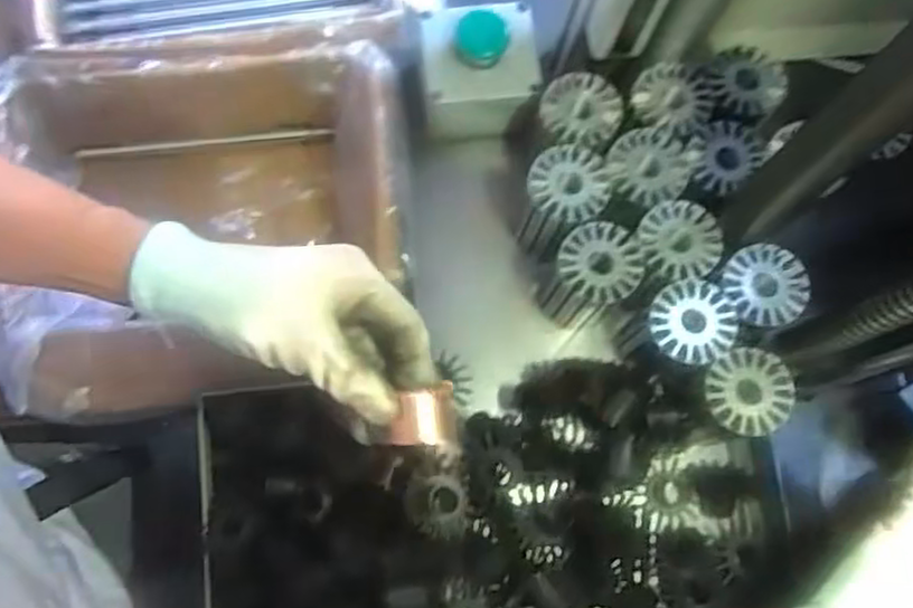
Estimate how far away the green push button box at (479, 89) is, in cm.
58.1
